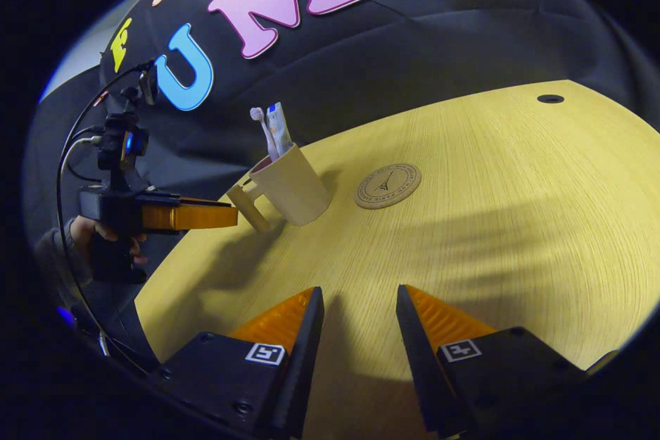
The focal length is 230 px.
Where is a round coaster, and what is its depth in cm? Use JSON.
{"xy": [390, 184], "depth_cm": 29.6}
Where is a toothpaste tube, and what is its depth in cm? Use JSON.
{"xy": [274, 111], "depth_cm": 26.6}
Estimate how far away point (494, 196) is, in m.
0.187
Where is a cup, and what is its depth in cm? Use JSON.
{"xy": [287, 181], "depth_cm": 28.8}
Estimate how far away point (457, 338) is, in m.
0.078
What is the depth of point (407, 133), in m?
0.408
